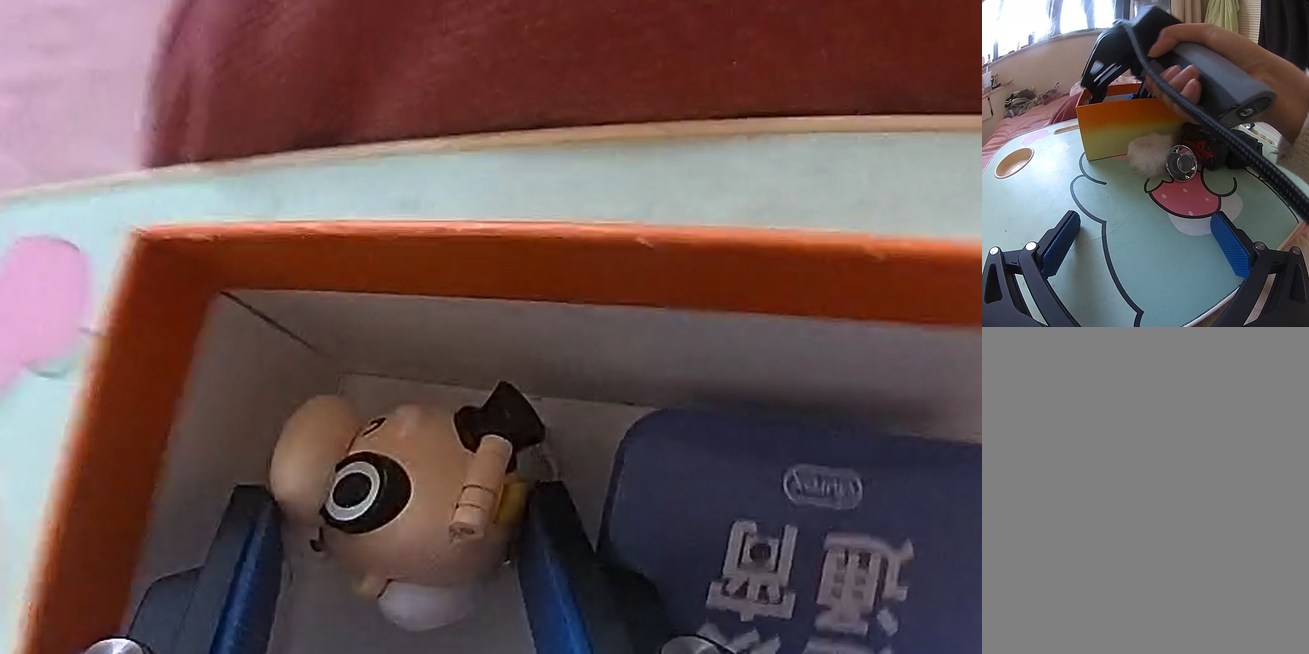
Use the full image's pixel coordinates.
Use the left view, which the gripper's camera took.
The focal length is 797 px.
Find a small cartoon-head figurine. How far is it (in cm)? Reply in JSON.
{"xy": [399, 503], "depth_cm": 10.4}
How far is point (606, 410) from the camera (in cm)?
14.3
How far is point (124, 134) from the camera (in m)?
0.534
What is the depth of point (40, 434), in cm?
20.3
